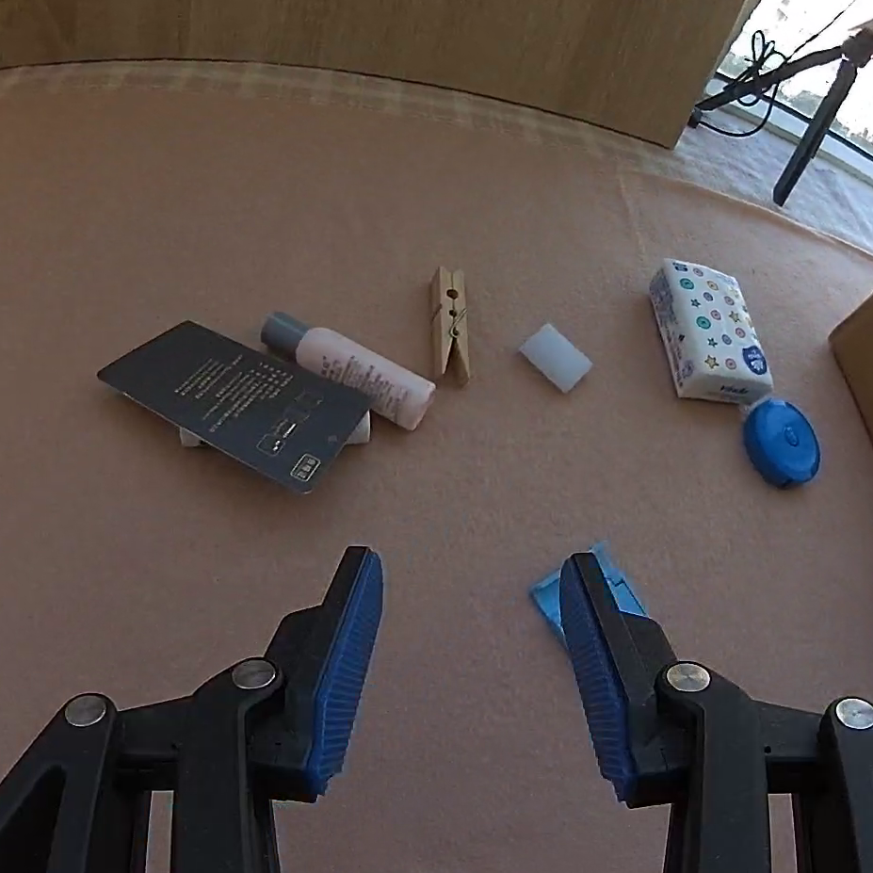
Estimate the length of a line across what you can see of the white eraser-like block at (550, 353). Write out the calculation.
True size ≈ 3.0 cm
Edge pixels: (531, 335), (580, 381)
Size in the image = √((580 − 531)² + (381 − 335)²) = 67 px
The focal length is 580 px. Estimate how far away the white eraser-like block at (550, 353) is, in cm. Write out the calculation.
Depth = focal length × true size ÷ size in the image = 580 × 3.0 ÷ 67 = 26.0 cm
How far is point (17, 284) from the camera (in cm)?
20.3
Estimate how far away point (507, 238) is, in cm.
30.1
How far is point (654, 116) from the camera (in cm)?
39.7
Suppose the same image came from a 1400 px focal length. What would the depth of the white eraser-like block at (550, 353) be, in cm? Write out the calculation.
Depth = focal length × true size ÷ size in the image = 1400 × 3.0 ÷ 67 = 62.7 cm
